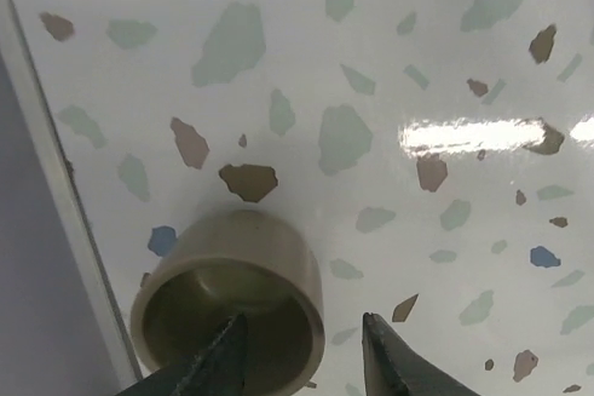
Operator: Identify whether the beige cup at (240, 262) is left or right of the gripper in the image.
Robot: Left
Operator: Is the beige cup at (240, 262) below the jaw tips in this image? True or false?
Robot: False
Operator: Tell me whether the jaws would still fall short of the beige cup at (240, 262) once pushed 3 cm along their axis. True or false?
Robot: False
